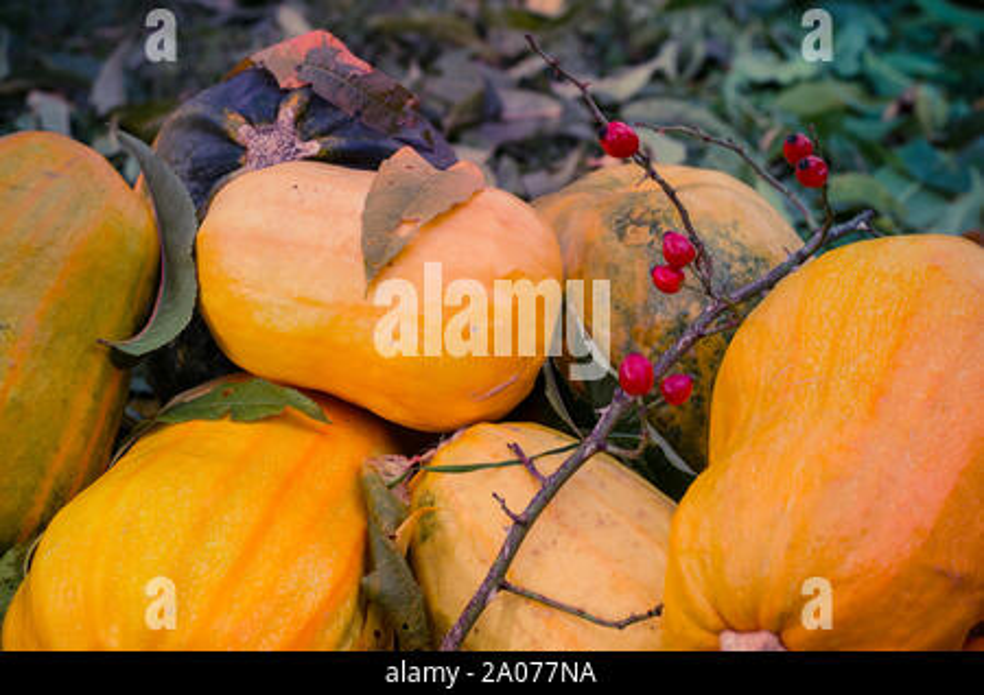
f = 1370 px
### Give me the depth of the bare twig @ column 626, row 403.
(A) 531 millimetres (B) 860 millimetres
A

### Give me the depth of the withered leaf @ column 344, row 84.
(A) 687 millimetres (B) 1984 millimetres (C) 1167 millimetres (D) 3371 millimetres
A

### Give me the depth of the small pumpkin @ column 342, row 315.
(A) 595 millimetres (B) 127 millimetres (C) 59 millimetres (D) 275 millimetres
A

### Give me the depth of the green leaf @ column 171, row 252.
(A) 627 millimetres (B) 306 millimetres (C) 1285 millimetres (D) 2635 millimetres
A

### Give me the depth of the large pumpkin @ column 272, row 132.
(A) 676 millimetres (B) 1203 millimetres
A

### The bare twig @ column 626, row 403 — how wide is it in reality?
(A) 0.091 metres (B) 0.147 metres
B

